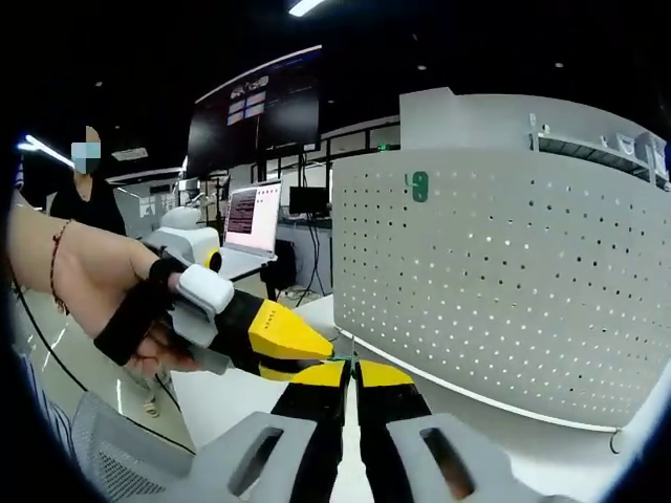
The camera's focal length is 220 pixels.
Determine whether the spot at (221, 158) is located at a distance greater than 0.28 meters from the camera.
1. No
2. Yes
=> 2. Yes
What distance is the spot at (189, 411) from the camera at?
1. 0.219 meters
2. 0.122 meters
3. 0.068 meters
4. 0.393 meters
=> 1. 0.219 meters
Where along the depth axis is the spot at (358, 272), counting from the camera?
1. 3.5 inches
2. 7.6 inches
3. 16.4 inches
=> 3. 16.4 inches
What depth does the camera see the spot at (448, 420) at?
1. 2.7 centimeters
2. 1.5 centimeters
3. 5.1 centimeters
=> 3. 5.1 centimeters
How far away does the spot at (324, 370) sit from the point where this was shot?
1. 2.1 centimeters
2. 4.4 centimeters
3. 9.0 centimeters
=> 3. 9.0 centimeters
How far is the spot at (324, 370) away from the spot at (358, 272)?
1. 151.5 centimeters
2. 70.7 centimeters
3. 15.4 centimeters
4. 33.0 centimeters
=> 4. 33.0 centimeters
